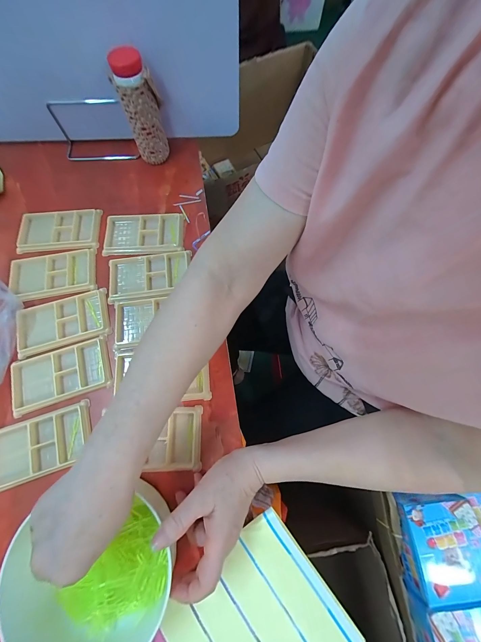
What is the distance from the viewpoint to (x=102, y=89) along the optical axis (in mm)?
437

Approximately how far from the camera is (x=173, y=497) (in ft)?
1.060

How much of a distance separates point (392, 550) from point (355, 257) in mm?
708

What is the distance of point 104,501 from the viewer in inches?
8.60

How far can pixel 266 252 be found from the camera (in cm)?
26.0

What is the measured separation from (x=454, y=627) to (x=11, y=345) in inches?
36.04

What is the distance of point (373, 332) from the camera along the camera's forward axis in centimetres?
26.3

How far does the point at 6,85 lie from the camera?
439mm

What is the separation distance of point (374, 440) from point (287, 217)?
253 mm

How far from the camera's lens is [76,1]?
25.2cm

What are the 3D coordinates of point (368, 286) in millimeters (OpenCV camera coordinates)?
(118, -32, 238)

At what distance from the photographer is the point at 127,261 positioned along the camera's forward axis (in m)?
0.442

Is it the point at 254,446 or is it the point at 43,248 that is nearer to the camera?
the point at 254,446

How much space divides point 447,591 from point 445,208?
2.449 ft

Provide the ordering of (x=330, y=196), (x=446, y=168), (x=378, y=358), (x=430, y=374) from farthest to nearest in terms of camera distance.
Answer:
(x=378, y=358) > (x=430, y=374) > (x=330, y=196) > (x=446, y=168)

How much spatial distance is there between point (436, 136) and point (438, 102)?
17 millimetres

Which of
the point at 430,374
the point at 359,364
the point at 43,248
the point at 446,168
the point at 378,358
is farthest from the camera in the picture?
the point at 43,248

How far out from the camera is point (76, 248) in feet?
1.472

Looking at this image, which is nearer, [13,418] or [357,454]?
[357,454]

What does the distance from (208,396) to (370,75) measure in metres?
0.354

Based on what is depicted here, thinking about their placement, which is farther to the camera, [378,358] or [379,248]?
[378,358]

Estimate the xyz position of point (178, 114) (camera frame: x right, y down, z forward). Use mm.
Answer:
(-113, -376, 472)

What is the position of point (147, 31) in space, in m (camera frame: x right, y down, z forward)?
(-0.102, -0.315, 0.283)
